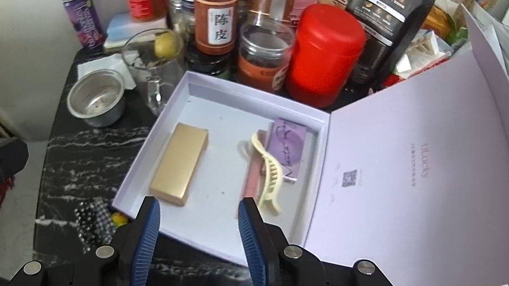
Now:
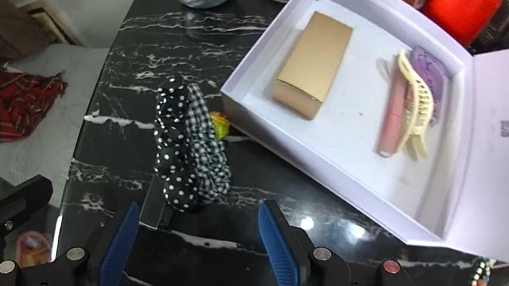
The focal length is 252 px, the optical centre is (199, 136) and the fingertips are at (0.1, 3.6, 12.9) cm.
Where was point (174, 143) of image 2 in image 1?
[91, 241]
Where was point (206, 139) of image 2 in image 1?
[111, 233]
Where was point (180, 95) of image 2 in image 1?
[90, 207]
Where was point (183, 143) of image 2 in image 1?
[96, 240]
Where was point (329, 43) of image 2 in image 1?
[186, 150]
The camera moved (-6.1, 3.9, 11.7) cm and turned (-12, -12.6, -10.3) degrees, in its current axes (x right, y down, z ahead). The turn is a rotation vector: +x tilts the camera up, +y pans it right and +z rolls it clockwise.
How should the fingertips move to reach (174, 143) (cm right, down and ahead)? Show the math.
Match in image 1: (91, 241)
Lens distortion: too large to triangulate
Depth by eye ≈ 17.7 cm
Right of the camera = (x - centre x) × depth / focal length = (174 - 199) × 17.7 / 252 = -1.8 cm
Down from the camera = (y - centre y) × depth / focal length = (143 - 136) × 17.7 / 252 = 0.5 cm
Offset = (right, down, depth) - fingertips = (-1.8, 0.5, 17.7) - (0.1, 3.6, 12.9) = (-1.9, -3.1, 4.8) cm
Between the fingers? no
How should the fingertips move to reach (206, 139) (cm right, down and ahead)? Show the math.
Match in image 1: (111, 233)
Lens distortion: too large to triangulate
Depth by eye ≈ 19.2 cm
Right of the camera = (x - centre x) × depth / focal length = (206 - 199) × 19.2 / 252 = 0.5 cm
Down from the camera = (y - centre y) × depth / focal length = (139 - 136) × 19.2 / 252 = 0.2 cm
Offset = (right, down, depth) - fingertips = (0.5, 0.2, 19.2) - (0.1, 3.6, 12.9) = (0.4, -3.4, 6.3) cm
Between the fingers? no
